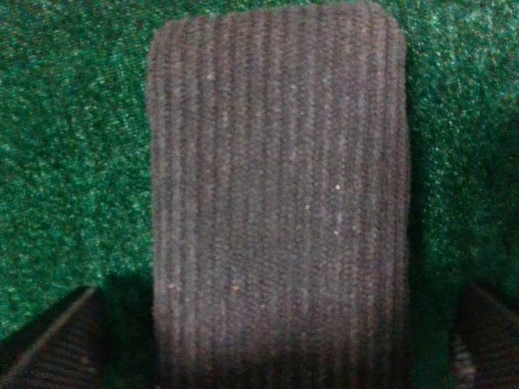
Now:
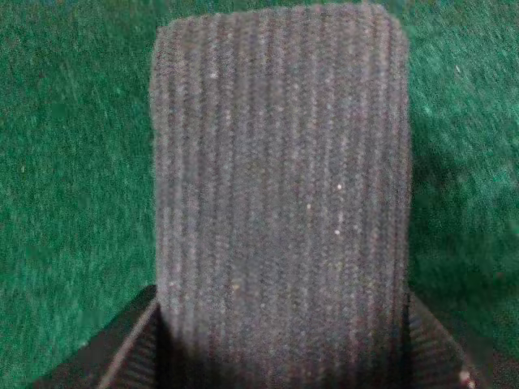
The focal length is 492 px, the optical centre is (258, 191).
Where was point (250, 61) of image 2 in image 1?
moved
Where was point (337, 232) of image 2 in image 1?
moved
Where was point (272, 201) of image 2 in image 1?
moved
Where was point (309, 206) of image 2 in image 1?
moved
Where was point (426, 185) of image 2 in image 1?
out of view
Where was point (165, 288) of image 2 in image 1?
moved
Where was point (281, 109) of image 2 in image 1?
moved
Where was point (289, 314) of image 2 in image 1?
moved
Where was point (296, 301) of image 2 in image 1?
moved
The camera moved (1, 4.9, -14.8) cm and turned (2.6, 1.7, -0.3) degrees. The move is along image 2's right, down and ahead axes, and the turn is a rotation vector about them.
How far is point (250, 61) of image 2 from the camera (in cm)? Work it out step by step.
In image 1: it moved, so can't triangulate
Depth ~ 9.6 cm
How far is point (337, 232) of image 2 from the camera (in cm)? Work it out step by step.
In image 1: it moved, so can't triangulate
Depth ~ 9.7 cm
